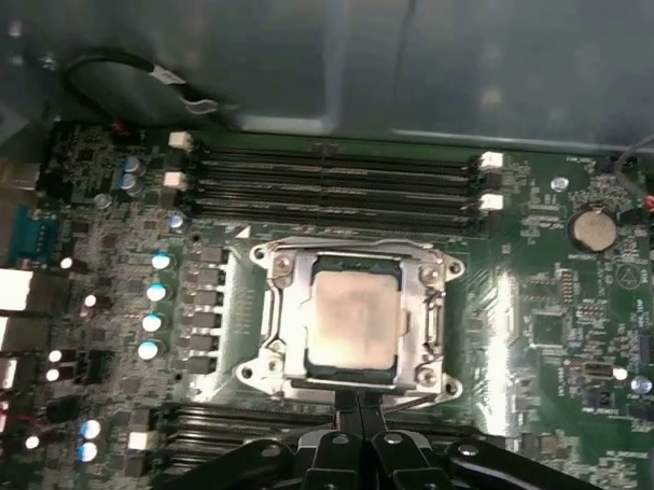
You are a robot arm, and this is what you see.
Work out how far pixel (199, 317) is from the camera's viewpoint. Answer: It's about 19.6 cm away.
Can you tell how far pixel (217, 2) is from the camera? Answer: Around 13.9 cm.
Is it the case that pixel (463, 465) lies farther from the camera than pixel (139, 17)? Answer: Nope.
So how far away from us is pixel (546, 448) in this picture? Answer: The camera is 18.9 cm from pixel (546, 448).
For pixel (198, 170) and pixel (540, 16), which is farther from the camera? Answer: Farther: pixel (198, 170)
